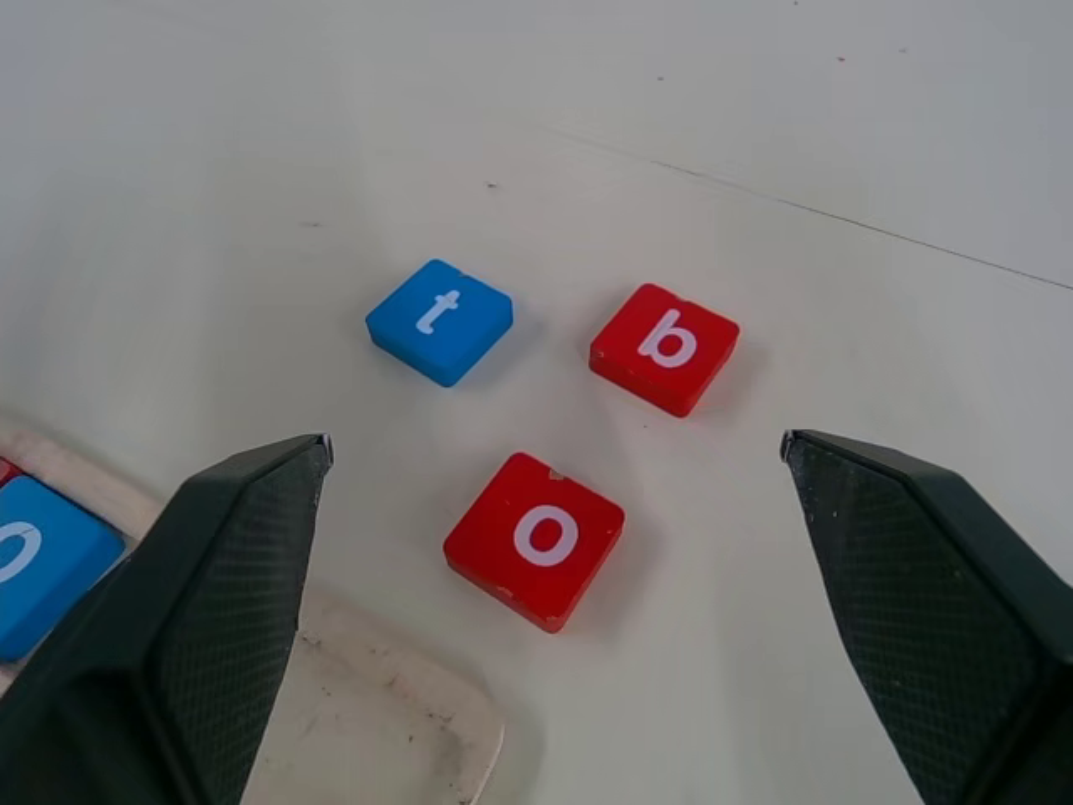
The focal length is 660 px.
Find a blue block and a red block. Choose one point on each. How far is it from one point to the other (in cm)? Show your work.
Blue block: pixel (441, 319), depth ≈ 19.2 cm
Red block: pixel (533, 540), depth ≈ 14.8 cm
Offset across the image ≈ 6.1 cm
Depth offset = 19.2 − 14.8 = 4.4 cm
Straight-line distance = √(offset across the image² + depth offset²) = √(6.1² + 4.4²) = 7.5 cm
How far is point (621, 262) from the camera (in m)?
0.22
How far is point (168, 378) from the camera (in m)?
0.20
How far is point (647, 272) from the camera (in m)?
0.22
